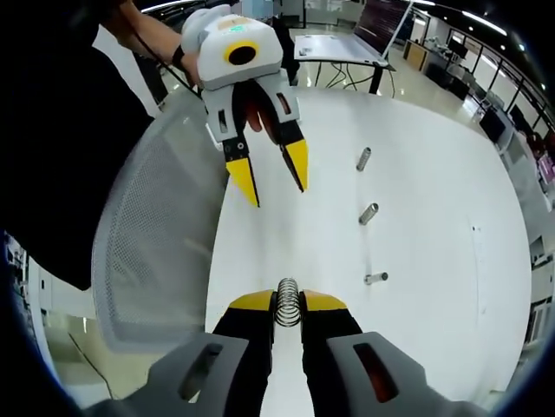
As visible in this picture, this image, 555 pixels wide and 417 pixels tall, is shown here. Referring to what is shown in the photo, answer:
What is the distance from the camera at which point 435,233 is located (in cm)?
27.7

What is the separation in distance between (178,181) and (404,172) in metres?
0.47

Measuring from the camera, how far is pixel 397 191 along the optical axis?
0.32m

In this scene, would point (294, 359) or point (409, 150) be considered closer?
point (294, 359)

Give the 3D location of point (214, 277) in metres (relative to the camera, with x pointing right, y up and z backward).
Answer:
(-0.113, -0.105, -0.268)

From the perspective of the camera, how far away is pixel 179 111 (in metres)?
0.26

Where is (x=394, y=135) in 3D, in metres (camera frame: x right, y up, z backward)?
(0.287, 0.200, -0.391)

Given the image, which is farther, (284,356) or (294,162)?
(284,356)

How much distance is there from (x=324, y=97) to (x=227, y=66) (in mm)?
453

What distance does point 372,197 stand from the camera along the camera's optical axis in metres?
0.32

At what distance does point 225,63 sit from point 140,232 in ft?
0.87

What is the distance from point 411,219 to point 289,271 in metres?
0.25

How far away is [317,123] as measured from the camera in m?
0.41

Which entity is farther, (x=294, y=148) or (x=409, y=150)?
(x=409, y=150)

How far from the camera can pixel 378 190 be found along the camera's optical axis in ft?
1.06

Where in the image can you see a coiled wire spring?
[288,302]

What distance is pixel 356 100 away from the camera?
1.520 ft

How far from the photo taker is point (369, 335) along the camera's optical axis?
0.05 metres
